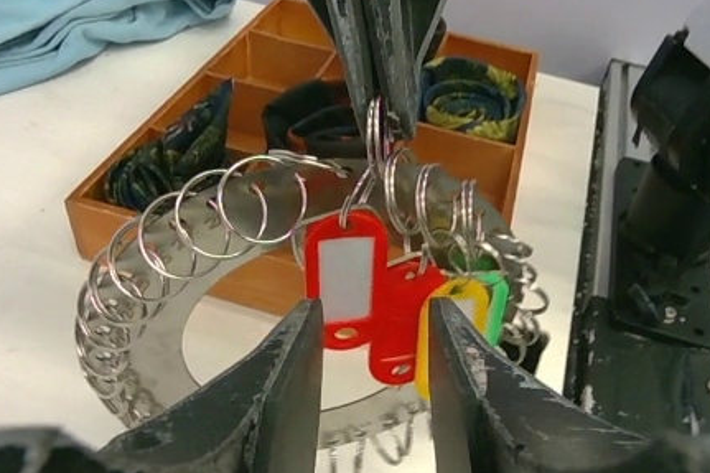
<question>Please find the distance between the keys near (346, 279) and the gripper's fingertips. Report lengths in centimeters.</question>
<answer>approx. 2.2 centimeters</answer>
